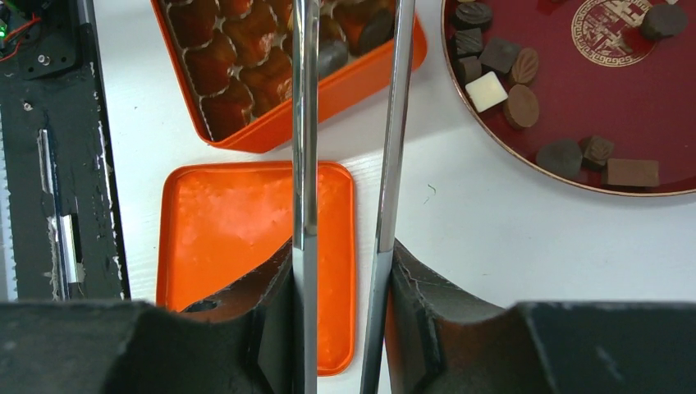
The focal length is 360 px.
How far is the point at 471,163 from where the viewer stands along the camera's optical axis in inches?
12.36

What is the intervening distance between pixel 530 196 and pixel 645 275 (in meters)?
0.107

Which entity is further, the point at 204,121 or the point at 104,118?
the point at 104,118

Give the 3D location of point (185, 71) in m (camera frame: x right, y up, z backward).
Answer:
(-0.133, 0.106, -0.293)

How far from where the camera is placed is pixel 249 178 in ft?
1.114

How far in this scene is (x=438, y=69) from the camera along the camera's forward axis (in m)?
0.328

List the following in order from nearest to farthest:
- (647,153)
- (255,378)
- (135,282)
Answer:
(255,378)
(647,153)
(135,282)

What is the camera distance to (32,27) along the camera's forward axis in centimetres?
38.6

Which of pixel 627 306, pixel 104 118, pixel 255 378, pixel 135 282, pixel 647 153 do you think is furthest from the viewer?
pixel 104 118

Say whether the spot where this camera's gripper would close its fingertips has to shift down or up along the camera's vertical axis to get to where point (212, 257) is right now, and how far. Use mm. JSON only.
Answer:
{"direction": "down", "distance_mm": 39}

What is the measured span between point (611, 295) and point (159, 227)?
0.408 m

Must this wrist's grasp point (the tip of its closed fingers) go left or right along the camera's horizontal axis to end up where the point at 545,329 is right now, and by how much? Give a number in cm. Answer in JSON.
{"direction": "right", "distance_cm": 2.0}

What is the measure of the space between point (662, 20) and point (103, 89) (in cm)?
53.2

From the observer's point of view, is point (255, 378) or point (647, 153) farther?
point (647, 153)

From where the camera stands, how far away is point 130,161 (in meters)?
0.362

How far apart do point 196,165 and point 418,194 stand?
0.704 ft

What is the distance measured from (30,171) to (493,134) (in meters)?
0.461

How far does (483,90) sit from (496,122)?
0.029 metres

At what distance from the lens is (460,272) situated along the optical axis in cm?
30.5

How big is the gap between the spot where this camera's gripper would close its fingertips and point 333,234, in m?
0.172

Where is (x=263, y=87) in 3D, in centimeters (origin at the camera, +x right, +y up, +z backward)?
(-7.3, 9.8, -31.2)

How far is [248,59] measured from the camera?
0.308m

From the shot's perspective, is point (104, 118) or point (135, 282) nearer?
point (135, 282)

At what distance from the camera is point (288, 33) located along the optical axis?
30.3 cm

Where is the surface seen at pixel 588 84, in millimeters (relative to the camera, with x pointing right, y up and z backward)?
(209, 99, -304)

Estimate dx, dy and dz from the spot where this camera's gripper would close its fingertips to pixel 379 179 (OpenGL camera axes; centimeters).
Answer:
(3.2, 3.4, -17.4)

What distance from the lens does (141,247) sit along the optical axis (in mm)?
349
